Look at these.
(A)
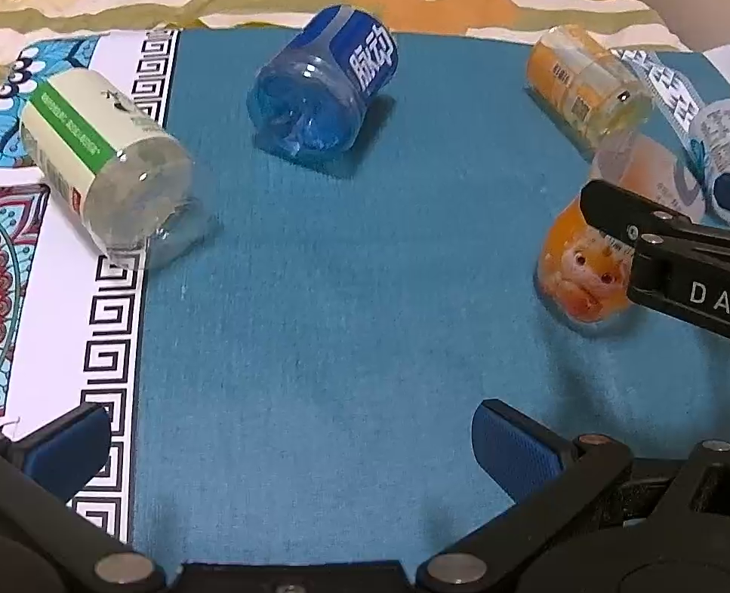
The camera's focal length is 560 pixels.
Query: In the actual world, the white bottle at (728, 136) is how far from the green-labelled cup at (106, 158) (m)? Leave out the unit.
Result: 0.387
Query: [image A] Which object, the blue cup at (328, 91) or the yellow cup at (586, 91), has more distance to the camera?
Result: yellow cup
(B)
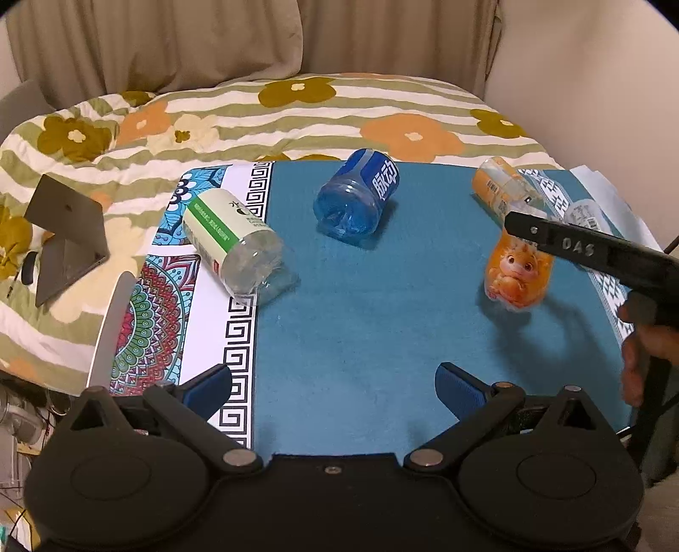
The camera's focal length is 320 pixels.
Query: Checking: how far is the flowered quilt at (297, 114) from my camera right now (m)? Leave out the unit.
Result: 0.825
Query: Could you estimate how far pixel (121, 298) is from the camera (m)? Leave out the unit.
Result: 0.238
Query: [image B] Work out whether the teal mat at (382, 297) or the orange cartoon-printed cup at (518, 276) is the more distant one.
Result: teal mat
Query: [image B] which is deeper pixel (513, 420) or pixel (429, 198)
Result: pixel (429, 198)
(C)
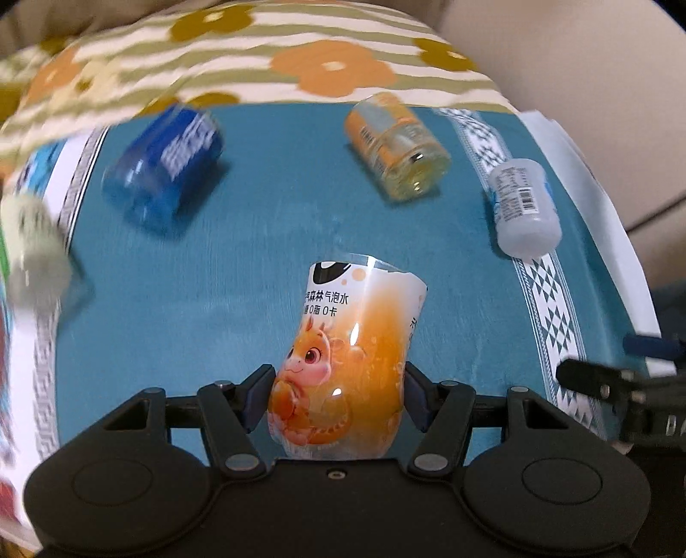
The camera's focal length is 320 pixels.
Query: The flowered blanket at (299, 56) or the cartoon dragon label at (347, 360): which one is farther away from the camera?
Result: flowered blanket
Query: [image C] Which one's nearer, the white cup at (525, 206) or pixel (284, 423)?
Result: pixel (284, 423)
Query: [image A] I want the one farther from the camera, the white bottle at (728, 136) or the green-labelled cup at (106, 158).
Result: white bottle
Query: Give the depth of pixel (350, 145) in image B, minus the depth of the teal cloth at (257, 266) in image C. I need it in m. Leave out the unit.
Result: 0.520
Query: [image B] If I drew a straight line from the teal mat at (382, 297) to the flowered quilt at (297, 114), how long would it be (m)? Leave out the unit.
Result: 0.779
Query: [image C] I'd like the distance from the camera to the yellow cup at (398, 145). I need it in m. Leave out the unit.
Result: 0.213
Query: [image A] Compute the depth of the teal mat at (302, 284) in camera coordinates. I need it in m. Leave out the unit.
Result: 0.273
